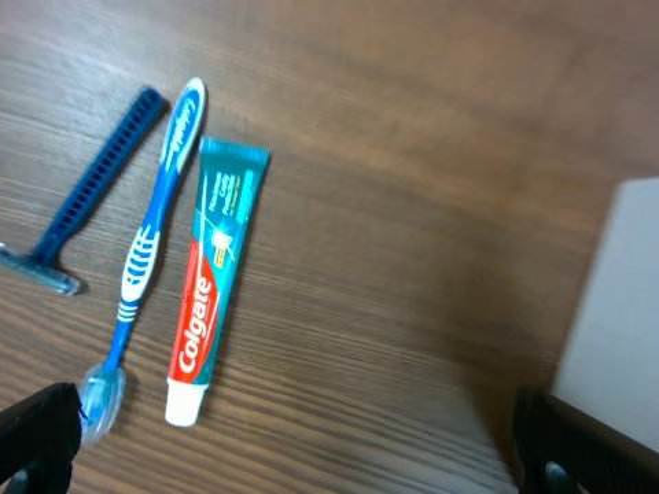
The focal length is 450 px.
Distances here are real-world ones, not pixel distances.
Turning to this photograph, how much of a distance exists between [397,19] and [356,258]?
12.7 cm

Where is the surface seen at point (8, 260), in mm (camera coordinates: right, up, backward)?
(-155, -6, -203)

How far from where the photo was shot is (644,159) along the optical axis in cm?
25.6

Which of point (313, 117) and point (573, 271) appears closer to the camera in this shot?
point (313, 117)

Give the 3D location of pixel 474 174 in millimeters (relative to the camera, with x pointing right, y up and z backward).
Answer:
(77, 39, -245)

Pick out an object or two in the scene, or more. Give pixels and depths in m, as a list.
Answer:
- blue razor [83,192]: 0.213 m
- toothpaste tube [212,275]: 0.215 m
- blue toothbrush [150,247]: 0.216 m

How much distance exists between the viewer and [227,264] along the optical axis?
8.59 inches

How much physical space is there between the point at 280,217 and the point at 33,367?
15.3cm

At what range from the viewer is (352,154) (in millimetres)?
236

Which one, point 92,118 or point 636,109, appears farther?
point 636,109

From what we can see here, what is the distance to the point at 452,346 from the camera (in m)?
0.249

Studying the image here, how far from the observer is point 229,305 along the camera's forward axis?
23.4cm

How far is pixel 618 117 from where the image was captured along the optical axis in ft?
0.828

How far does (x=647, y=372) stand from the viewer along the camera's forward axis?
8.01 inches

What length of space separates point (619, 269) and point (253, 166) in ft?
0.635

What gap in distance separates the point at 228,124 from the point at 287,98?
1.32 inches

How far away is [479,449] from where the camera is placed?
0.838ft
